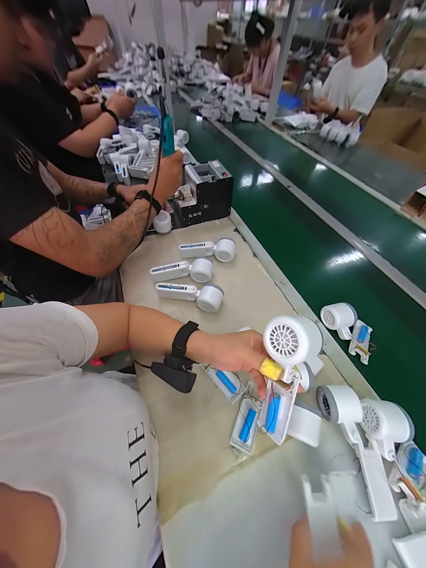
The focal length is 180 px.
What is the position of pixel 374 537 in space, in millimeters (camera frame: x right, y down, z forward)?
(233, 365, 266)

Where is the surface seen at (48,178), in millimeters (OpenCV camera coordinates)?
(-434, -279, 486)

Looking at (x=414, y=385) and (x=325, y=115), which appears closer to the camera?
(x=414, y=385)

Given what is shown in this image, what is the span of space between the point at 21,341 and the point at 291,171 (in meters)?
2.102

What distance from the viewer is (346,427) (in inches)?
12.09

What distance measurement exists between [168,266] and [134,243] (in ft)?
0.342

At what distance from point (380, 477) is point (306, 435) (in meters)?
0.134

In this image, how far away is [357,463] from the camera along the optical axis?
0.311m

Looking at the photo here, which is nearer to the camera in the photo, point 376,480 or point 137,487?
point 137,487

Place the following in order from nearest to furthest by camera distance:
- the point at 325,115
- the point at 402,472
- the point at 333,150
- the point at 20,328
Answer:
the point at 20,328 → the point at 402,472 → the point at 333,150 → the point at 325,115

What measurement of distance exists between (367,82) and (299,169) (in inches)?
23.60

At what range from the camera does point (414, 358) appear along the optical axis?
0.468 m

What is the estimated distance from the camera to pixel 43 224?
34.9 cm

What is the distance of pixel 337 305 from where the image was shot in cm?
44.6

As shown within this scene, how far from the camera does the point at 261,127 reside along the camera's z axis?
1.271m

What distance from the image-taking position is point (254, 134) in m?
1.335

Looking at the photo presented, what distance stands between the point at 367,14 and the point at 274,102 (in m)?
0.507

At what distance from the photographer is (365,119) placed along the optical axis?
1891mm

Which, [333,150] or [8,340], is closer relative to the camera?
[8,340]

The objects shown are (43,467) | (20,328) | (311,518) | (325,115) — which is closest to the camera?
(43,467)

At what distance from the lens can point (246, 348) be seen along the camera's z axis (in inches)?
10.28

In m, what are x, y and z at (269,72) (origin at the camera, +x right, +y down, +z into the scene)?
(0.464, -1.745, 1.522)

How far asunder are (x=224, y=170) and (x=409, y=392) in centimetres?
77.2
